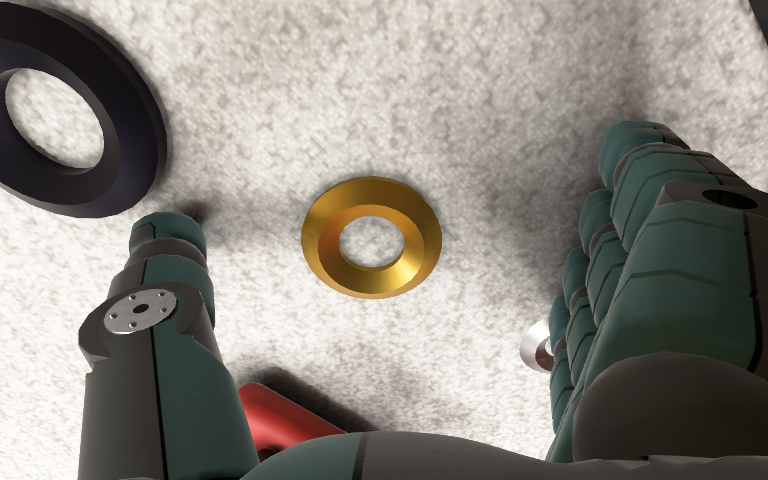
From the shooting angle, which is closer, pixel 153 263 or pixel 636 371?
pixel 636 371

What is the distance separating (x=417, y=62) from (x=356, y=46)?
24mm

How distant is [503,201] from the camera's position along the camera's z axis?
0.179m

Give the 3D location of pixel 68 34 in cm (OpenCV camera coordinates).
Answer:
(-11.0, -7.2, 13.6)

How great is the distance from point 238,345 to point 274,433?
0.179ft

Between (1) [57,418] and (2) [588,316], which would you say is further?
(1) [57,418]

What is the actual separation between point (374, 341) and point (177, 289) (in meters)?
0.130

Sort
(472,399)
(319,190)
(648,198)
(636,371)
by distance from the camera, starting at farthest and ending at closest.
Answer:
(472,399)
(319,190)
(648,198)
(636,371)

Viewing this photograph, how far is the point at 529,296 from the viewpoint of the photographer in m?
0.209

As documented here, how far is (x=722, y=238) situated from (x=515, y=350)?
0.577 ft

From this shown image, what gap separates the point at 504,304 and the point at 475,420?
0.341 feet

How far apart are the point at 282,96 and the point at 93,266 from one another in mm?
137

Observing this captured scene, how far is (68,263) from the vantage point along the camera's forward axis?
7.82 inches

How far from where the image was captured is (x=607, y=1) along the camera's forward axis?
13.8cm

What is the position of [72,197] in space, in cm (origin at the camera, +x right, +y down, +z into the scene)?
(-13.2, -1.8, 16.4)

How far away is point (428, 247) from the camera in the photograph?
182 millimetres

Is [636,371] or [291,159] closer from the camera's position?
[636,371]

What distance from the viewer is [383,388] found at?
249mm

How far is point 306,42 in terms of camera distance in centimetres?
14.5

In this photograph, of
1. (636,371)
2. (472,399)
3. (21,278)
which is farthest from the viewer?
(472,399)

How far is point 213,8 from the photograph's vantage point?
0.140 m

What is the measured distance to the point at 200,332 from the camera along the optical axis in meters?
0.112

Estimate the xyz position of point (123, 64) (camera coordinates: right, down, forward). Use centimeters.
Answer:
(-9.7, -6.5, 14.5)
